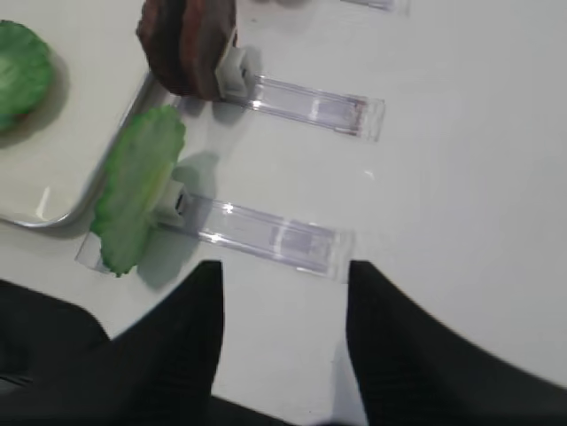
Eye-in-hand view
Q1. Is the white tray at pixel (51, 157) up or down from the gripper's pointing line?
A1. down

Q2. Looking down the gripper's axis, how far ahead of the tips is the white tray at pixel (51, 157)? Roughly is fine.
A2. ~25 cm

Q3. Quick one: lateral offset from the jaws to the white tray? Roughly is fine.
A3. left: 19 cm

